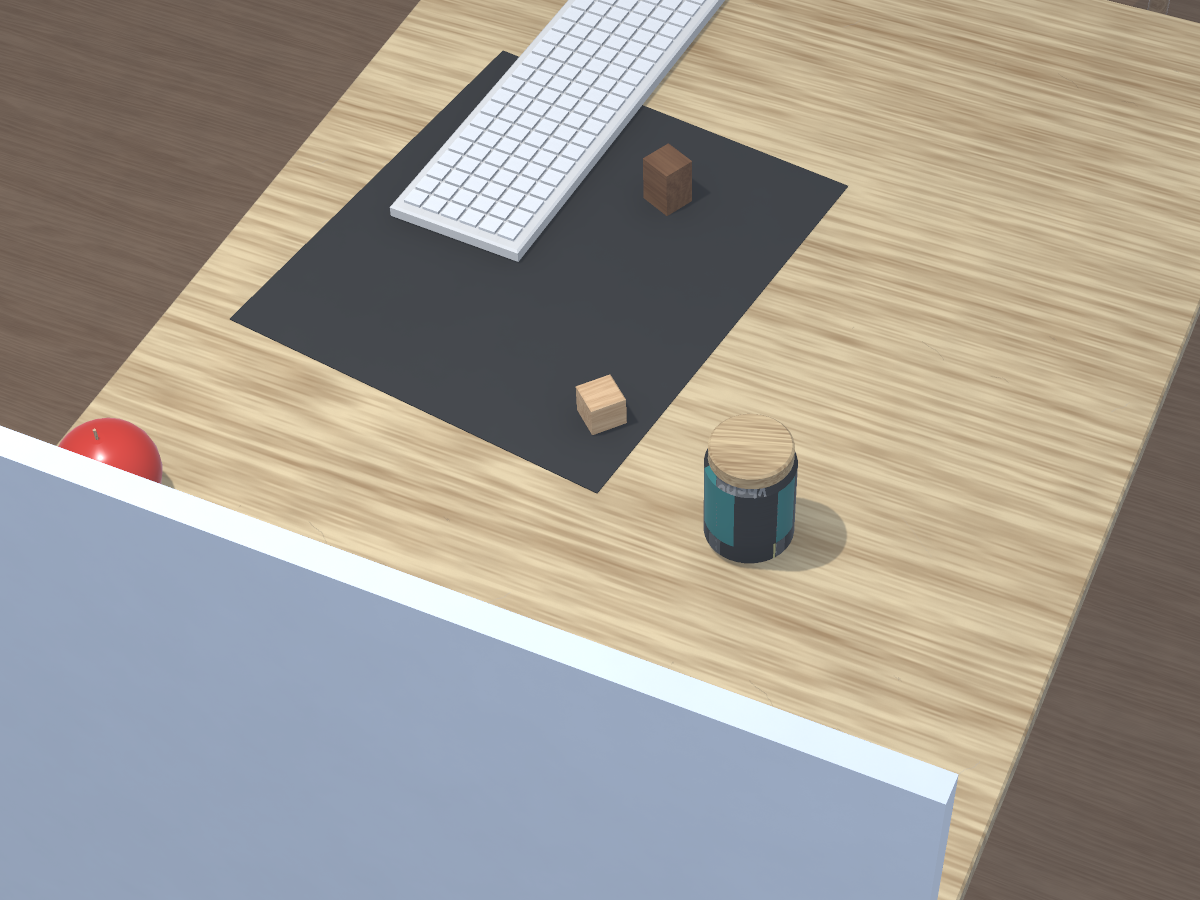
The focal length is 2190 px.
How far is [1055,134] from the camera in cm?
198.5

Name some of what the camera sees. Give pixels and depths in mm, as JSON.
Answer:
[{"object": "block", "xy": [667, 179], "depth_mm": 1898}, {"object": "keyboard", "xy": [549, 121], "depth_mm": 1992}]

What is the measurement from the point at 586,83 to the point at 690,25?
0.129m

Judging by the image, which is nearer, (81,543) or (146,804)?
(81,543)

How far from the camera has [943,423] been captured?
5.787 ft

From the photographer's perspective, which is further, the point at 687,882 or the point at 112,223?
the point at 112,223

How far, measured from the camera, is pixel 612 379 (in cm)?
176.4

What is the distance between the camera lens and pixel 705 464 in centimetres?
163.2

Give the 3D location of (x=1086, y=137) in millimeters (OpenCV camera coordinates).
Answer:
(439, -282, 1981)

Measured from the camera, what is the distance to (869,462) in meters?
1.740

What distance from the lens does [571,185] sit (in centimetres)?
194.2

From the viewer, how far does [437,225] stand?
6.285 ft

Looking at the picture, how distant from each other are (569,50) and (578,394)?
44.2cm

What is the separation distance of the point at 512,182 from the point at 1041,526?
0.570 meters

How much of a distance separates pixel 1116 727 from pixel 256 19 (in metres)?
1.636

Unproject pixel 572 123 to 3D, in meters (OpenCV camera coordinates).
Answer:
(-0.025, -0.296, 1.989)

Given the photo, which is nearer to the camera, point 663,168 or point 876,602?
point 876,602

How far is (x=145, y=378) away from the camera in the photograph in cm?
182.5
